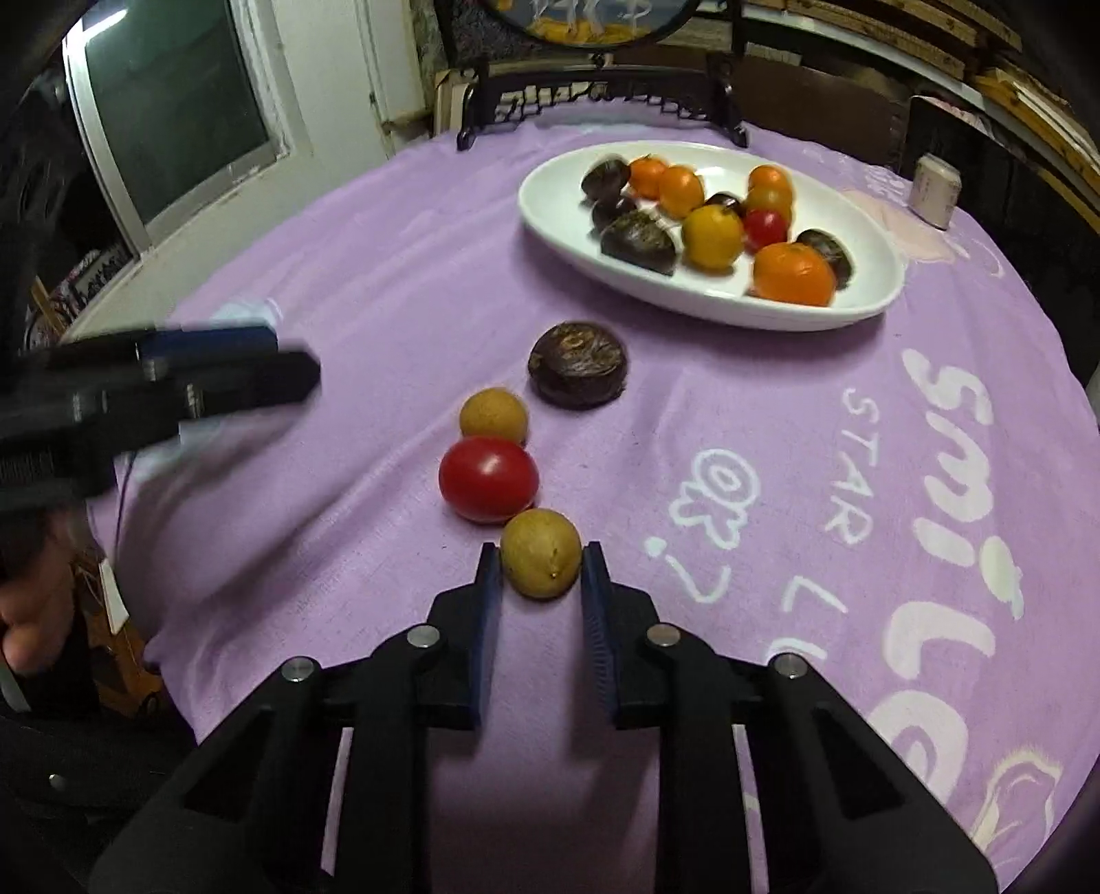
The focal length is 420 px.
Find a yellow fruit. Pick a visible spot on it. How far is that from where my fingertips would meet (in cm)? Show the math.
Where the fingertips would meet: pixel (548, 565), depth ≈ 12.9 cm
Yellow fruit: pixel (493, 415), depth ≈ 14.8 cm
Ahead = object depth - fingertip depth = 14.8 - 12.9 = 1.9 cm
Right of the fingertips ≈ -1.9 cm
Down from the fingertips ≈ -4.8 cm
Distance = √(ahead² + right² + down²) = √(1.9² + (-1.9)² + (-4.8)²) = 5.5 cm
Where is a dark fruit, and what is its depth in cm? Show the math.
Pixel: (578, 365)
Opposite edges: (526, 365), (628, 365)
Span in the image = 628 - 526 = 102 px
Actual span ≈ 4.0 cm
Distance = focal length × actual span / span in the image = 420 × 4.0 / 102 = 16.5 cm
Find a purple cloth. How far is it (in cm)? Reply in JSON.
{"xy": [344, 276], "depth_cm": 25.4}
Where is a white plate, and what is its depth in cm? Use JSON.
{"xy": [716, 303], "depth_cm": 15.8}
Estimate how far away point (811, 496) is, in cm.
13.6
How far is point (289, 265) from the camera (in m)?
0.284
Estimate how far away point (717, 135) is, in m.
0.438
